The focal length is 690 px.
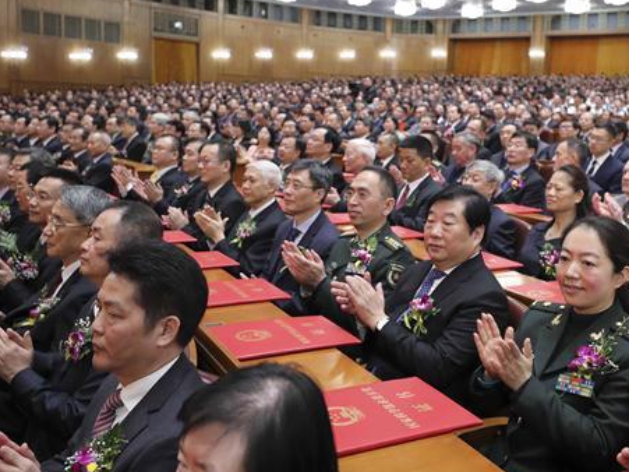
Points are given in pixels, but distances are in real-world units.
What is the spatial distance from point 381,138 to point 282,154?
1.07m

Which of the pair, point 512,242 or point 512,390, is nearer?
point 512,390

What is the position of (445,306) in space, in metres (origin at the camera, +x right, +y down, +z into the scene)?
(0.48, 0.25, 2.50)

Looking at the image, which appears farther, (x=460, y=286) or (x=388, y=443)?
(x=460, y=286)

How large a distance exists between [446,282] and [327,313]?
70 cm

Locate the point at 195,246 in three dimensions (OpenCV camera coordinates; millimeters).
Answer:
(-724, 57, 4471)

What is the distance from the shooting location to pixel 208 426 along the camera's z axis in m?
1.09

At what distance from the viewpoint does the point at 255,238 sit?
4098 millimetres

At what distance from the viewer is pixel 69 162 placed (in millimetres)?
7422

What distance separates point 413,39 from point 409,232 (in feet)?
80.7

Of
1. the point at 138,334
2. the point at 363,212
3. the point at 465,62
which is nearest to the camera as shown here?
the point at 138,334

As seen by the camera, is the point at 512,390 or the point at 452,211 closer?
the point at 512,390

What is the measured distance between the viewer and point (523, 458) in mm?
2013

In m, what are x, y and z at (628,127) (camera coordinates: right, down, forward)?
(3.71, -1.27, 7.73)

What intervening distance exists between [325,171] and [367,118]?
749 cm

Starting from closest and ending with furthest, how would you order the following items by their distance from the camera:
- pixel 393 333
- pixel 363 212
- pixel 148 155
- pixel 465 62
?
pixel 393 333 < pixel 363 212 < pixel 148 155 < pixel 465 62

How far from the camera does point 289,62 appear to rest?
24.8 metres

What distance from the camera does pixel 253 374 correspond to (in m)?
1.14

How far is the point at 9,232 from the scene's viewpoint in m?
4.25

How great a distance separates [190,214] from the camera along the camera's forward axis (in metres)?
5.23

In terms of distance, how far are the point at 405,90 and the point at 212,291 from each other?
16.0 meters

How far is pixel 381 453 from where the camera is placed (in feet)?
5.72

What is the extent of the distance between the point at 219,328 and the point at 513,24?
81.9 feet
